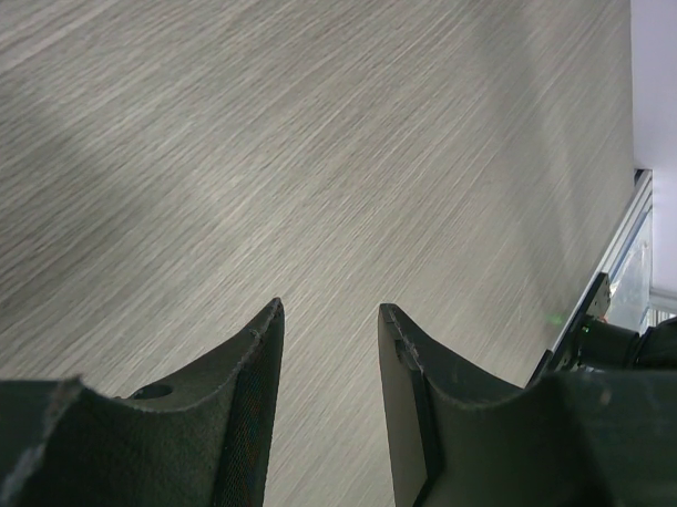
[INFO] the point at 527,91 depth from viewpoint (inches): 15
[INFO] the point at 432,320 z-depth (inches): 13
[INFO] point-to-point distance the point at 70,174–the point at 527,91 (inches): 14
[INFO] direct distance the point at 115,157–the point at 613,326 (inches): 23
[INFO] line length the point at 65,373 to the point at 432,320 (inches): 10
[INFO] the point at 613,326 vs the point at 115,157 nearer camera: point at 115,157
[INFO] depth reading for the point at 65,373 (inches): 7
